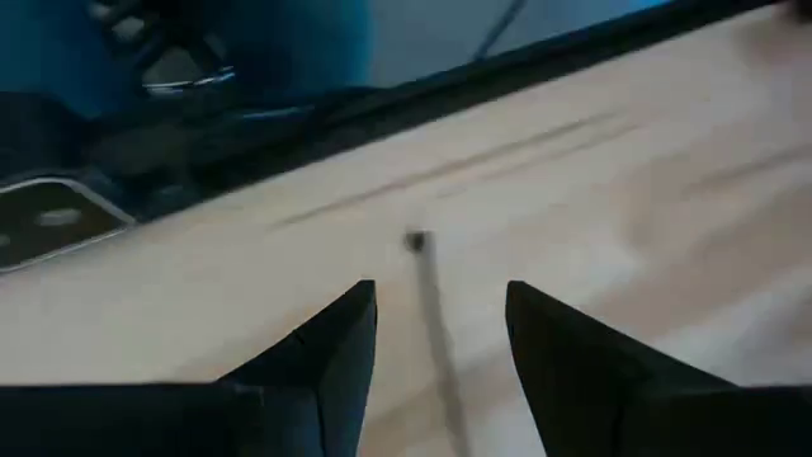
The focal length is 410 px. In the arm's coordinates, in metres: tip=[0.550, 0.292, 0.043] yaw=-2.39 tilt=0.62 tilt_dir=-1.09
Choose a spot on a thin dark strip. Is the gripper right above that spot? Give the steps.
Thin dark strip: at (433, 323)
Where the gripper would land: (413, 308)
Offset right in the image ≈ 0.007 m
Offset up in the image ≈ -0.005 m
Image right, in the arm's axes = (cos(yaw), sin(yaw)) = (cos(-2.39), sin(-2.39)) = (-0.731, -0.683)
Image up, in the arm's axes = (-sin(yaw), cos(yaw)) = (0.683, -0.731)
Move = offset right × image right + offset up × image up = 0.007 × (-0.731, -0.683) + (-0.005) × (0.683, -0.731) = (-0.009, -0.001) m
New position = tip + move = (0.550, 0.292) + (-0.009, -0.001) = (0.541, 0.291) m
Distance to move = √((-0.009)² + (-0.001)²) = 0.009 m
Lined up (within 0.02 m)? 0.009 < 0.02, so yes
